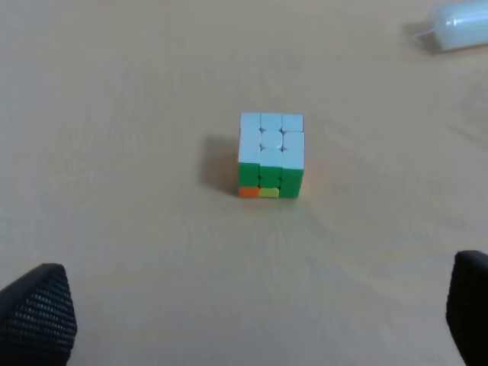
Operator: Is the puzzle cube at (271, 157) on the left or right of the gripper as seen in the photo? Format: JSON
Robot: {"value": "right"}
